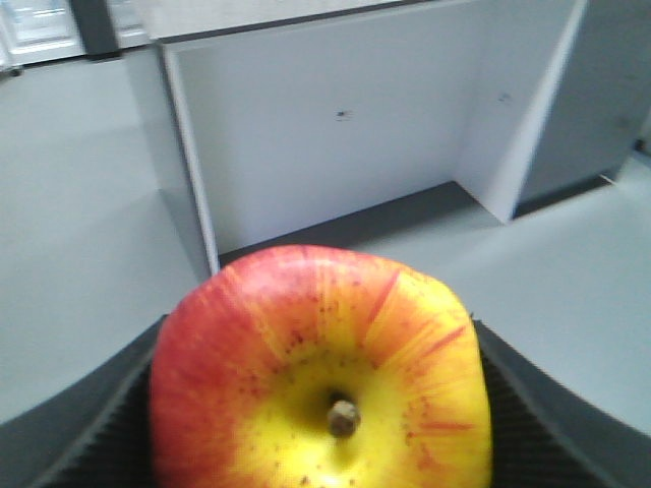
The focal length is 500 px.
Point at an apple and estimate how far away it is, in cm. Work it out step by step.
Pixel: (317, 366)
Opposite edges: (152, 366), (480, 366)
Size in pixels = 480 - 152 = 328 px
Real size ~ 6.2 cm
Distance = focal length * real size / size in pixels = 500 * 6.2 / 328 = 9.5 cm
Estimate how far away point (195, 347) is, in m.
0.093
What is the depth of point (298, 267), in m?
0.098
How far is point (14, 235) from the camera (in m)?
1.822
